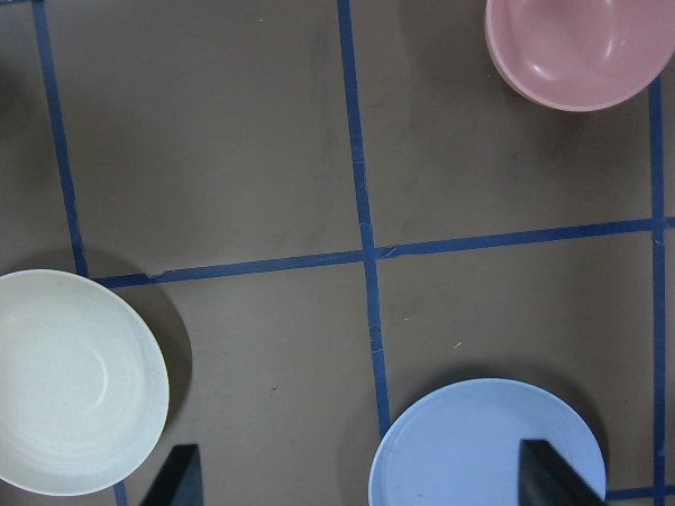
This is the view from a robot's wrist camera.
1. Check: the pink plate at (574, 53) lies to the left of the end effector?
No
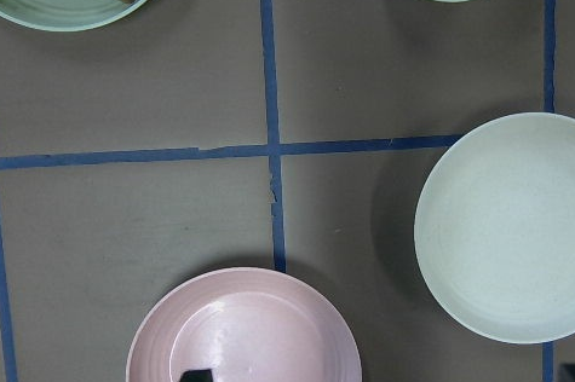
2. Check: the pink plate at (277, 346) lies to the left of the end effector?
Yes
